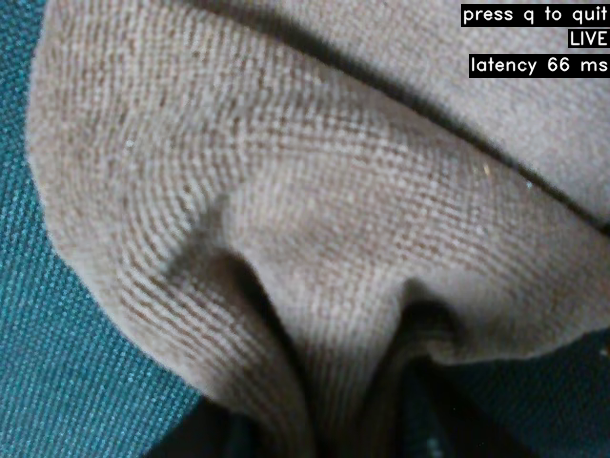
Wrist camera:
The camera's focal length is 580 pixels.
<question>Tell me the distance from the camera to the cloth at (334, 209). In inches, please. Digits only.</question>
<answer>3.3</answer>
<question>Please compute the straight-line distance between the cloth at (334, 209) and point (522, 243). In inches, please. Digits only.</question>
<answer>1.1</answer>
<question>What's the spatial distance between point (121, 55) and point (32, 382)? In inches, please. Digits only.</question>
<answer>4.1</answer>
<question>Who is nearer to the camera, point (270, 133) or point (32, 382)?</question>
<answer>point (270, 133)</answer>
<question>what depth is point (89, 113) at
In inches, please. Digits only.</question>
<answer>3.6</answer>
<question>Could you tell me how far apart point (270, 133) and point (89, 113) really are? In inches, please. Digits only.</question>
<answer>1.2</answer>
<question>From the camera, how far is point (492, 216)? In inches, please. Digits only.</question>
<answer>3.4</answer>
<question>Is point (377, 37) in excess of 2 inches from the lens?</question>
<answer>yes</answer>
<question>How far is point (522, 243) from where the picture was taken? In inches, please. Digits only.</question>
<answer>3.4</answer>
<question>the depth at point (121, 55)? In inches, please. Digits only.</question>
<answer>3.5</answer>
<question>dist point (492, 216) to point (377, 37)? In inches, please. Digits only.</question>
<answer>1.3</answer>
